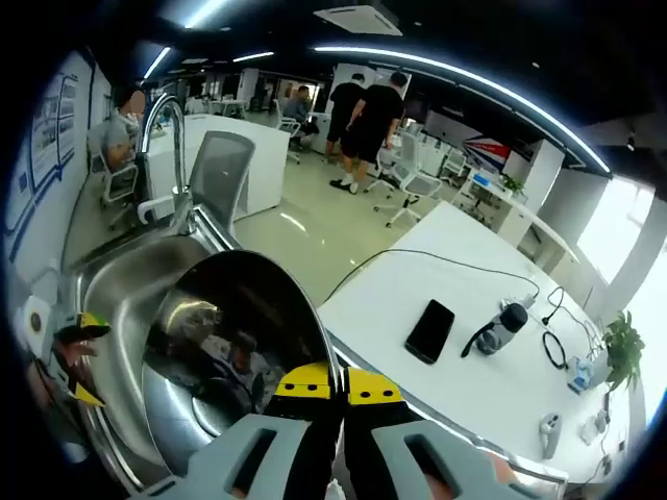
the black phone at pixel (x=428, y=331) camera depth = 418 mm
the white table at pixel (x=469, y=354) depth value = 398 mm
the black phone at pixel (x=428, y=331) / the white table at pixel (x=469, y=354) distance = 121 mm
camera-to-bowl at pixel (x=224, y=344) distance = 166 mm
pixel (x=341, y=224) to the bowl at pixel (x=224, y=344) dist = 2017 mm
